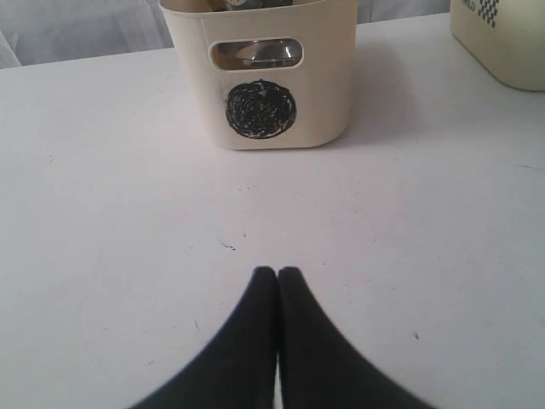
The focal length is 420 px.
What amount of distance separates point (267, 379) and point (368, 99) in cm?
45.7

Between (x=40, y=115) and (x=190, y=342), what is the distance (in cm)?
42.3

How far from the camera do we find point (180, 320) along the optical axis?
0.283 meters

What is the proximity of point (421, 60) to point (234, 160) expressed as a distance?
29.9 centimetres

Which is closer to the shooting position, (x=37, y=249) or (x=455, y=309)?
(x=455, y=309)

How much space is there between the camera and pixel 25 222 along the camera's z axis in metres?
0.385

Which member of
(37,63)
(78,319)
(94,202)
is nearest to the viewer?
(78,319)

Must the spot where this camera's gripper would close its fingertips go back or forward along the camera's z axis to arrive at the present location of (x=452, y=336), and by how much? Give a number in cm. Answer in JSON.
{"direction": "forward", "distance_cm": 13.4}

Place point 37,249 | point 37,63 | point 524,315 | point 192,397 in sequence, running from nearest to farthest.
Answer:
point 192,397 < point 524,315 < point 37,249 < point 37,63

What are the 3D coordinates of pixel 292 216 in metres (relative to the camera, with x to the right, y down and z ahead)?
(0.018, 0.025, 0.352)

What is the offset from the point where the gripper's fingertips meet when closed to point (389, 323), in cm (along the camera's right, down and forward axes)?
(7.3, 5.4, 14.5)

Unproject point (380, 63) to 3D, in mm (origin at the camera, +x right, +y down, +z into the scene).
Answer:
(145, -162, 559)

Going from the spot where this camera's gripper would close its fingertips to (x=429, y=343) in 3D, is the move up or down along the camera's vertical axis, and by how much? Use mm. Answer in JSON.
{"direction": "down", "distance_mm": 62}

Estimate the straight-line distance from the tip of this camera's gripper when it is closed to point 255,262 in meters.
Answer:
0.199

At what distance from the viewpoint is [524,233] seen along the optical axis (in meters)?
0.310

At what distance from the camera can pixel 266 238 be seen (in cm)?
33.4

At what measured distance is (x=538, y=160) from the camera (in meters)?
0.374

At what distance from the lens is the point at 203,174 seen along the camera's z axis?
0.413m

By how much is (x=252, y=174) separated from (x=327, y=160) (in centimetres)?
7.4

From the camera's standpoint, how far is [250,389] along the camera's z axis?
0.063 meters

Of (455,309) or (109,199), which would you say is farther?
(109,199)

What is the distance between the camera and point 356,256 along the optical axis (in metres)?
0.309

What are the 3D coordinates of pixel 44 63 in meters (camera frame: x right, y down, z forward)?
(-0.415, -0.224, 0.776)

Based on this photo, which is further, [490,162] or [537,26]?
[537,26]

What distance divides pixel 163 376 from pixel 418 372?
5.83 inches

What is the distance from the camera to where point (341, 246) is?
0.319m

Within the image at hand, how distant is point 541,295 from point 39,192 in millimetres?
432
